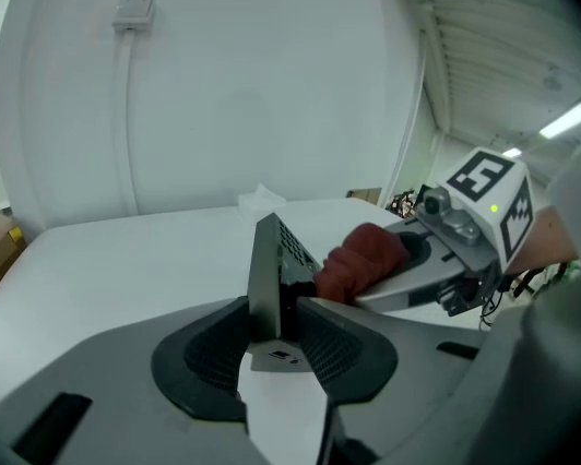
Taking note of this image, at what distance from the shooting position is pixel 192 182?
40.7 centimetres

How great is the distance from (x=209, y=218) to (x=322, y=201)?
41.6 cm

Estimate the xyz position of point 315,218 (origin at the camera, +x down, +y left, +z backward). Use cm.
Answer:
(-4.0, -7.2, -48.1)

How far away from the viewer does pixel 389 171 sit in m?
1.35

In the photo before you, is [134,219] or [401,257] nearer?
[401,257]

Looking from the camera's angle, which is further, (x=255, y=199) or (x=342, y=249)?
(x=255, y=199)

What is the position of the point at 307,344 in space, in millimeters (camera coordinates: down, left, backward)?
(70, -12, -93)

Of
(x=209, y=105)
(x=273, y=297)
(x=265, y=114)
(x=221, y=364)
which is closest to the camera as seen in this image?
(x=221, y=364)

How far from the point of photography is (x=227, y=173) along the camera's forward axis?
1.516 ft

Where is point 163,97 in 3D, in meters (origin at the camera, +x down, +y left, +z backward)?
(-0.316, 0.291, -0.243)

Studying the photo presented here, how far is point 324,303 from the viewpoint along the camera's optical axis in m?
0.09

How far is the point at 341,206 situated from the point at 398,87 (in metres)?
1.12

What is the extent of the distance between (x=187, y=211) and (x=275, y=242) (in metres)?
0.35

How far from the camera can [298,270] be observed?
137mm

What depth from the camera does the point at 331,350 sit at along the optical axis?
0.07 m

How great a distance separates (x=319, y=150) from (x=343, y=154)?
0.644ft

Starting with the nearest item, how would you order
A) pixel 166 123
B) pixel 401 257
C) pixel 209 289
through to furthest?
pixel 401 257 < pixel 209 289 < pixel 166 123

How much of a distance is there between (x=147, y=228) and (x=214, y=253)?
0.18 m

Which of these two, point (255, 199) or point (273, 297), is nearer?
point (273, 297)

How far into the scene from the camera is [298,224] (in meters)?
0.44

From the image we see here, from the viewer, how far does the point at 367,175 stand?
3.517 feet

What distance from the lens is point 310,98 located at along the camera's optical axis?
0.49 metres

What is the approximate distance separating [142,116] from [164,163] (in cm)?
13.1
